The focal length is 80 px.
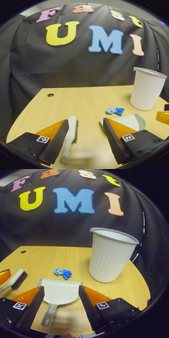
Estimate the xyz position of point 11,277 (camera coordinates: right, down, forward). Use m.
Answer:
(-0.381, 0.154, 0.237)

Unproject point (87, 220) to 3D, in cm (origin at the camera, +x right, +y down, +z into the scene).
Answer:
(4.5, -33.5, 61.5)

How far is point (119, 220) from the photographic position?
2.157 ft

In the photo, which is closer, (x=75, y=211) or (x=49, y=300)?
(x=49, y=300)

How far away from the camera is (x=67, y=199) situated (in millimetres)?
472

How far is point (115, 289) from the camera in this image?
1.050 feet

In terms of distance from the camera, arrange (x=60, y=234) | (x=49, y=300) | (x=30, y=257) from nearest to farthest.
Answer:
1. (x=49, y=300)
2. (x=30, y=257)
3. (x=60, y=234)

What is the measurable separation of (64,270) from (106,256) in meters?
0.216

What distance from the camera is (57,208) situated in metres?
0.501

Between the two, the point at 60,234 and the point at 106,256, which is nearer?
the point at 106,256

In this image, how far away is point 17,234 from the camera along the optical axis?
19.47 inches

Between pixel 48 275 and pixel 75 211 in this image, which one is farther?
pixel 75 211

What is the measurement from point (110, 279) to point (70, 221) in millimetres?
570

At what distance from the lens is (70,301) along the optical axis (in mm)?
228

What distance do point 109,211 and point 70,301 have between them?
2.669 feet

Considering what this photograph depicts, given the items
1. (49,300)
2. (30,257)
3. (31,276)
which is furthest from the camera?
(30,257)

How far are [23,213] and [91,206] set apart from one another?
2.042ft

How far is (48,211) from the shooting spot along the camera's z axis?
492 millimetres

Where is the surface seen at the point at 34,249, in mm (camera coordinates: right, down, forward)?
(-441, -45, 551)

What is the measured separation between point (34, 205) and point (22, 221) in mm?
207

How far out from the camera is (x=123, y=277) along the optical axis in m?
0.408

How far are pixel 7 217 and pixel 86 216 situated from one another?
793 mm

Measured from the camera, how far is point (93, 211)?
0.581 meters
